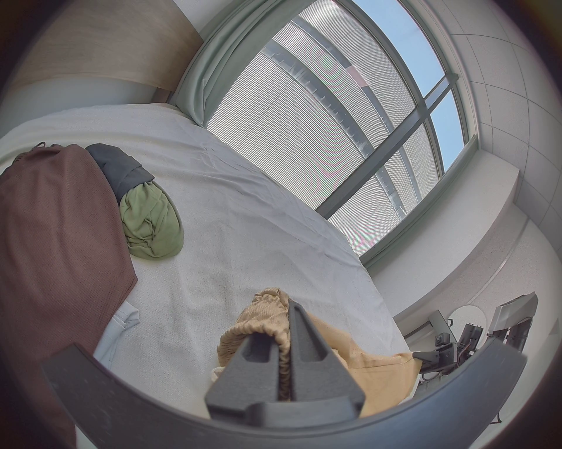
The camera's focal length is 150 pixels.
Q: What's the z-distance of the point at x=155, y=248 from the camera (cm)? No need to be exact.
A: 18 centimetres
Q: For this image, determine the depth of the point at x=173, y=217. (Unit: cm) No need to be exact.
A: 22 centimetres
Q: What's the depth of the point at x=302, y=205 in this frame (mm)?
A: 1162 millimetres
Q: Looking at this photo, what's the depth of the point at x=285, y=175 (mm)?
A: 1262 millimetres
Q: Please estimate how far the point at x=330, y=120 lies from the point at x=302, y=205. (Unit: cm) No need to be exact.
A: 73 centimetres
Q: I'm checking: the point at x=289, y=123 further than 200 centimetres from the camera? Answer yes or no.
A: no
